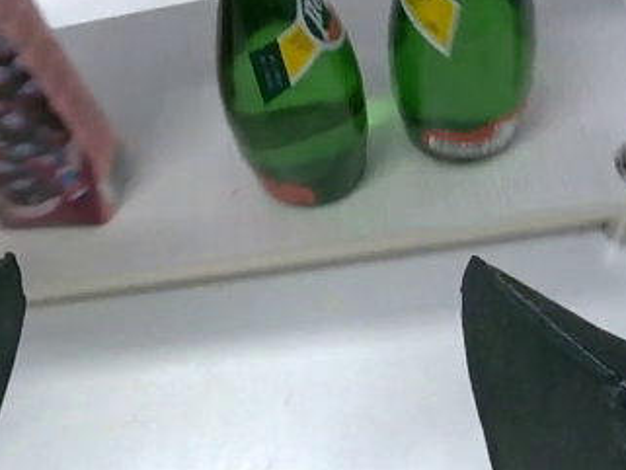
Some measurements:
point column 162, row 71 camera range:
47.1 centimetres
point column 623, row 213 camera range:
39.0 centimetres
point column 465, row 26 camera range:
31.6 centimetres
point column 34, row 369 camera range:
45.7 centimetres
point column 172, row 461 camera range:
41.9 centimetres
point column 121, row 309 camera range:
46.8 centimetres
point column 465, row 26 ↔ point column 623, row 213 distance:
13.9 centimetres
